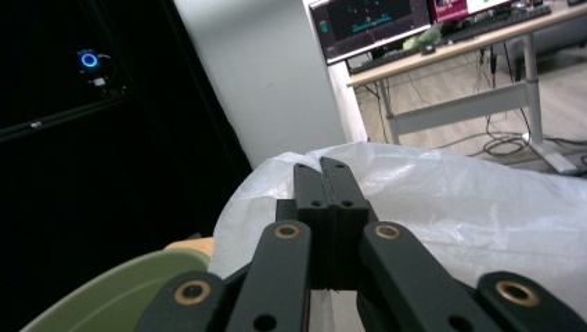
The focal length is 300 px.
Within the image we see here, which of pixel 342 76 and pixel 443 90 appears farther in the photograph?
pixel 443 90

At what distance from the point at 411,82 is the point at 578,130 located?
2.487 metres

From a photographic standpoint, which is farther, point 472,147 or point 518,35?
point 472,147

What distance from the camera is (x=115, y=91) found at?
1436mm

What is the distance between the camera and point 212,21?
1.792 metres

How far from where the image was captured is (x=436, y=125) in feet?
5.902

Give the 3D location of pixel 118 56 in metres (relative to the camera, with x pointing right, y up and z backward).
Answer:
(-0.826, 0.519, -1.416)

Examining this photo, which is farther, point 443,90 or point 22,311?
point 443,90

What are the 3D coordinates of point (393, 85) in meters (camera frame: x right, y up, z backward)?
(1.405, 1.118, -4.176)

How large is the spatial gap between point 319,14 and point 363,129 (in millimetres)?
1069

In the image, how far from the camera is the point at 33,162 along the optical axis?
3.751 feet

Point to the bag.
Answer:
[457, 201]

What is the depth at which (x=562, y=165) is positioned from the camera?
1438mm

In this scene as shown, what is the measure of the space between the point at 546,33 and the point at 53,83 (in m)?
3.405

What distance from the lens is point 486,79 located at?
9.889 feet

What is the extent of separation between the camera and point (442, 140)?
2.172 m

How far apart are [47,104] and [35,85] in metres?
0.079

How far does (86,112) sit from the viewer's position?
127.0 centimetres
